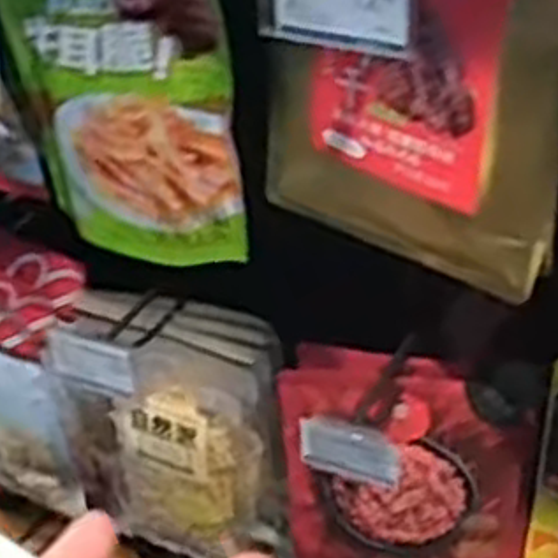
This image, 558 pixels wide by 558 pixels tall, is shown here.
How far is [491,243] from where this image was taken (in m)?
0.675

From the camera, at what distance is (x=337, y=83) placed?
69.2cm

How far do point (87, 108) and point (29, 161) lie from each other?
0.099 m

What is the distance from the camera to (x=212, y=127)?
0.761 meters

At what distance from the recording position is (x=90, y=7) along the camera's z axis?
74.5 cm

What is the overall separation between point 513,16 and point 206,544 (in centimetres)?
52.3

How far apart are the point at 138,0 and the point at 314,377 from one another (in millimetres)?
276

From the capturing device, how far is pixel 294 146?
0.735 meters

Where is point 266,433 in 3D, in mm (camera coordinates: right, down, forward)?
(-10, 123, 927)

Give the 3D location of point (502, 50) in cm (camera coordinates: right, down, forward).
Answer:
(11.7, -12.0, 62.0)

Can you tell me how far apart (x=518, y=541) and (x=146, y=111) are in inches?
16.52

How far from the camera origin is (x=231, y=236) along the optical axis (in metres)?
0.803

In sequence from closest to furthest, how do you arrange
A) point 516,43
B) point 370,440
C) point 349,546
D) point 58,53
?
point 516,43 → point 370,440 → point 58,53 → point 349,546

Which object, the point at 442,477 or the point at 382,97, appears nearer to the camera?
the point at 382,97

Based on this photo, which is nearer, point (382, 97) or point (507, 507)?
point (382, 97)

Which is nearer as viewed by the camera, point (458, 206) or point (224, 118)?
point (458, 206)

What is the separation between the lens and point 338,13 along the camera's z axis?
0.548 metres

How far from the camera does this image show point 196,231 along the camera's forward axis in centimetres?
80.8

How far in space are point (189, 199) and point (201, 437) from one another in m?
0.194

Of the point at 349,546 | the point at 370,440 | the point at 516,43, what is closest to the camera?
the point at 516,43

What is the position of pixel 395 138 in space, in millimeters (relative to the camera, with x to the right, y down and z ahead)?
(67, -81, 677)

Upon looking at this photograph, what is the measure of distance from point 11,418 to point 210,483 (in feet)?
0.608

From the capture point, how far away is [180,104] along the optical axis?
0.757 metres
